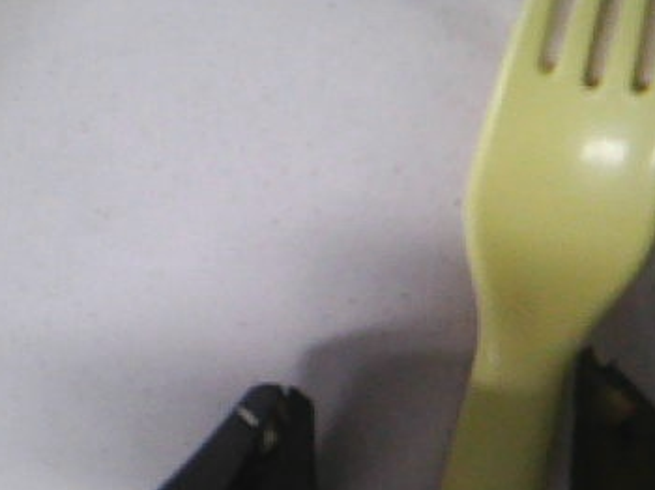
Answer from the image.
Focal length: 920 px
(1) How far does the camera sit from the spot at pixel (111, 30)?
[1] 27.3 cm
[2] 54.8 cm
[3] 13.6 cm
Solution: [3] 13.6 cm
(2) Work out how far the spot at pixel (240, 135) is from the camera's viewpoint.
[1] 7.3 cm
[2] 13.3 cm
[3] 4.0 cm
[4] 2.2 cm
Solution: [2] 13.3 cm
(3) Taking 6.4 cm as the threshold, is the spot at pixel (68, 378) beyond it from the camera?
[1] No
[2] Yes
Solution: [2] Yes
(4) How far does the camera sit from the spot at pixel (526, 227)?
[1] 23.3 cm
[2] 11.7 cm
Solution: [2] 11.7 cm
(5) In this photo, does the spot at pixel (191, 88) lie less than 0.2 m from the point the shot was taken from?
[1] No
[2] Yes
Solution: [2] Yes
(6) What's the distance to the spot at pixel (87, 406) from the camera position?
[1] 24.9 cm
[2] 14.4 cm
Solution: [2] 14.4 cm
